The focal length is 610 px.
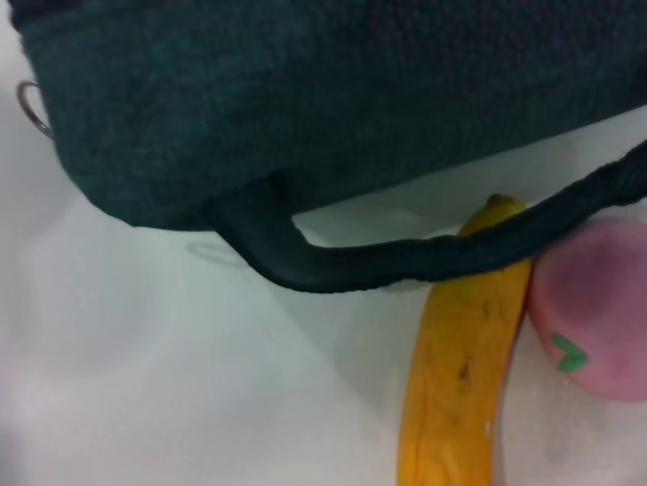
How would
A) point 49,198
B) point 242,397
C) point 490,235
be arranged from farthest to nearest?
1. point 49,198
2. point 242,397
3. point 490,235

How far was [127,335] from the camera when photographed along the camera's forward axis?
32.7 centimetres

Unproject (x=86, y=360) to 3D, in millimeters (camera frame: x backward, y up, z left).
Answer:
(-332, -62, 131)

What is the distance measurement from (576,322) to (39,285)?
286mm

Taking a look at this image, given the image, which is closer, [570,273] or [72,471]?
[570,273]

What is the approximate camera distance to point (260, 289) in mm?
306

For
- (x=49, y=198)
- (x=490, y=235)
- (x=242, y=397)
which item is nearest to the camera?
(x=490, y=235)

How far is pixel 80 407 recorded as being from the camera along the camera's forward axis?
32.4 centimetres

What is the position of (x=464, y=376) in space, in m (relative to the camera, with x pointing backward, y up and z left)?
(-0.220, -0.047, -0.048)

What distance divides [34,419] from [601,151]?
314 mm

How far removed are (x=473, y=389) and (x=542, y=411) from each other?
41 mm

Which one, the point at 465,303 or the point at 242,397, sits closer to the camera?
the point at 465,303

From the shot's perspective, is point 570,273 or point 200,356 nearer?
point 570,273

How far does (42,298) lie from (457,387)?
24.7 centimetres

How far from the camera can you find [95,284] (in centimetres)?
34.0

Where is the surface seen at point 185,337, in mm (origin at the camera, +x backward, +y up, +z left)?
(-315, -47, 74)

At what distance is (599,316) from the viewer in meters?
0.22

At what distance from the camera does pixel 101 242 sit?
13.54 inches

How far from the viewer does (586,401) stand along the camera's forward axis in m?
0.24

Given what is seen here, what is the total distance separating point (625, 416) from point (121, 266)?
254 mm

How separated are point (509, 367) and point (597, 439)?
41 millimetres

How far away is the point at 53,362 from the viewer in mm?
339

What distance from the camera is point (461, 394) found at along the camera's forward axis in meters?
0.22
